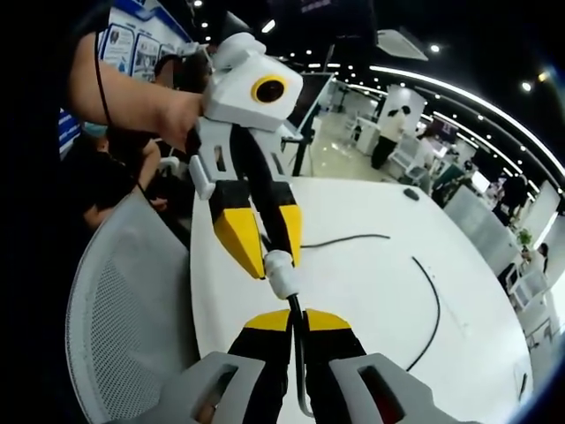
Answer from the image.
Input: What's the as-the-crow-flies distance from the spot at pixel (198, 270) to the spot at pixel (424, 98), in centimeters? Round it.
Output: I get 681 cm.
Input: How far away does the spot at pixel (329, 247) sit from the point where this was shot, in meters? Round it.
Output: I'd say 0.43 m.
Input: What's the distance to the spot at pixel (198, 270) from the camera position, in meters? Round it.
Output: Roughly 0.31 m from the viewpoint.
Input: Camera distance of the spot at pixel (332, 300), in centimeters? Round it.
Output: Depth: 33 cm.
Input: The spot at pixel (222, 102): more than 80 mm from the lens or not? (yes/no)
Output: yes
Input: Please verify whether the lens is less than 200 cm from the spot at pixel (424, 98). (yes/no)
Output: no
